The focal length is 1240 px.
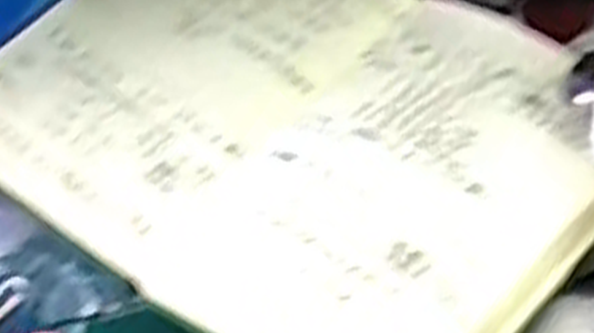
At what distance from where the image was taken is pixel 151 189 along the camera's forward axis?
550 millimetres

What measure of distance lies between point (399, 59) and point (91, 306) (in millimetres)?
183

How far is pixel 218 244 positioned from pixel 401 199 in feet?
0.253

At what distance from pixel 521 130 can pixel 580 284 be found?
0.078 meters

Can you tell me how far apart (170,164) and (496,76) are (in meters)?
0.151

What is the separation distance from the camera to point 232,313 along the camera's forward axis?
493 mm

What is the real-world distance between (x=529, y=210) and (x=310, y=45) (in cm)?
14.6

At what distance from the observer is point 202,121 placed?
0.568m

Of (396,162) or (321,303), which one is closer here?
(321,303)

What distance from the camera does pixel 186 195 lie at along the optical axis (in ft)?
1.802

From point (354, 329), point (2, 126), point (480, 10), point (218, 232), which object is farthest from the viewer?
point (480, 10)

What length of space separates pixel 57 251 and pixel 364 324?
7.02 inches

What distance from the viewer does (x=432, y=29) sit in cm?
59.5

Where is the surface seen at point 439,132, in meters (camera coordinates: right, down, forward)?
(0.061, -0.015, 0.541)

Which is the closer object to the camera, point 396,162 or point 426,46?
point 396,162

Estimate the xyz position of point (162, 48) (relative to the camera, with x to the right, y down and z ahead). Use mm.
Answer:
(-65, -57, 596)

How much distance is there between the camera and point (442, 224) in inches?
19.81

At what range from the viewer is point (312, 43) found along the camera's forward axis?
59.9cm

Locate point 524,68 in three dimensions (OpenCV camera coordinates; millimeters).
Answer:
(102, -44, 566)

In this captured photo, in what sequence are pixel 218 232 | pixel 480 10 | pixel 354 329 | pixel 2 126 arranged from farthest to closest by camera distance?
pixel 480 10, pixel 2 126, pixel 218 232, pixel 354 329

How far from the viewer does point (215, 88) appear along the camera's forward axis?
578mm

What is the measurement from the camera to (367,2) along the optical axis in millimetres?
615

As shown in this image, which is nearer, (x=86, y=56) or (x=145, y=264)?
(x=145, y=264)
